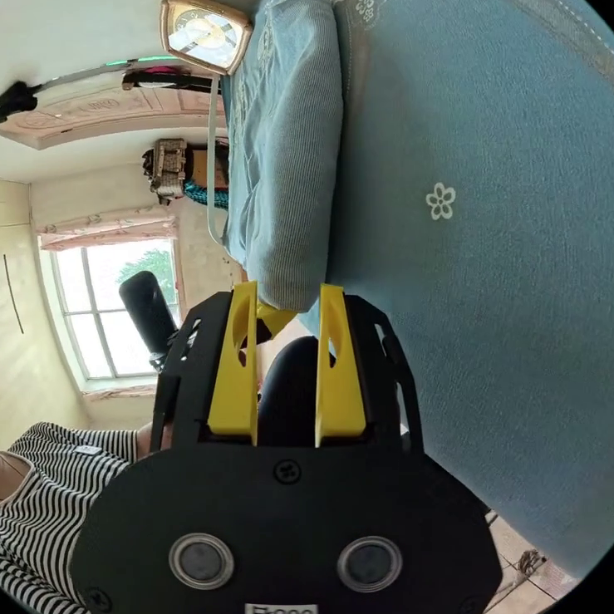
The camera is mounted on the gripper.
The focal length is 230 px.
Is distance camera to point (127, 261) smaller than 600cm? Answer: Yes.
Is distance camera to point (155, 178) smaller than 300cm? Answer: Yes.
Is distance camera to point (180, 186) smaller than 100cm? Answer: No.
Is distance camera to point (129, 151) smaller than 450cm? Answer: Yes.
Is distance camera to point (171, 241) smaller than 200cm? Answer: No.
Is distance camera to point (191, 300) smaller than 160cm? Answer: No.
